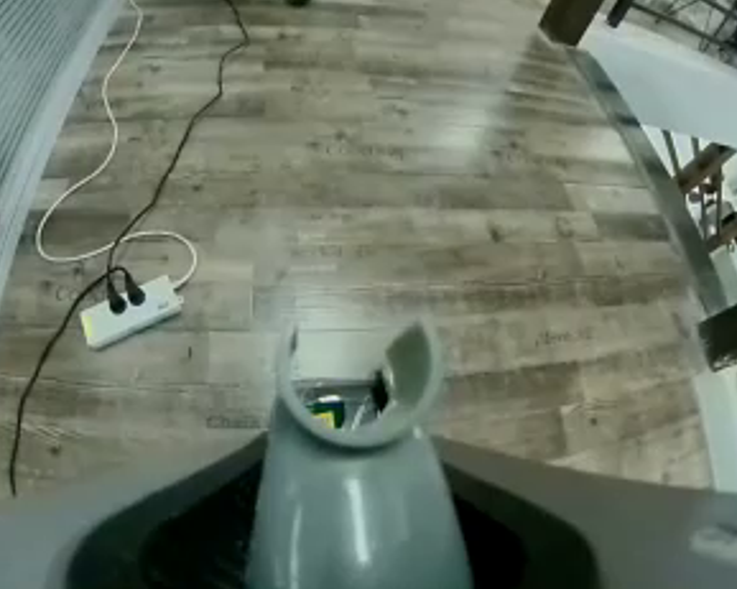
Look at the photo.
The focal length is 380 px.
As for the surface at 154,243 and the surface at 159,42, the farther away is the surface at 159,42.
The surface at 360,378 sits 0.795 m from the camera.
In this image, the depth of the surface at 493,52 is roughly 1.368 m.
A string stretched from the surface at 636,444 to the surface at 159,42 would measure 1.900 m.
